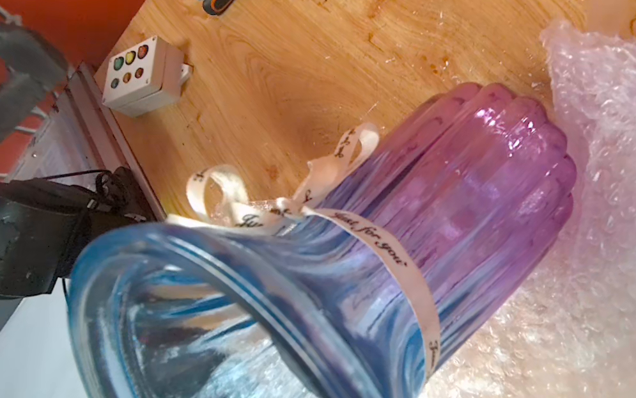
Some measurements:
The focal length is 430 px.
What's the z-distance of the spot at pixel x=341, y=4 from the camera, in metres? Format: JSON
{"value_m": 0.410}
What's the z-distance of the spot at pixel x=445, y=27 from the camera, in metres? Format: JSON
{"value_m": 0.336}
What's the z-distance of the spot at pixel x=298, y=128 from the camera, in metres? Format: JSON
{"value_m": 0.404}
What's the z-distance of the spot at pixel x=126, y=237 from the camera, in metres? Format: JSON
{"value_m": 0.116}
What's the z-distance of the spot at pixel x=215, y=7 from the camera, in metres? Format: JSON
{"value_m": 0.505}
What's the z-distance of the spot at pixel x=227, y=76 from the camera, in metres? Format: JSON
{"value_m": 0.483}
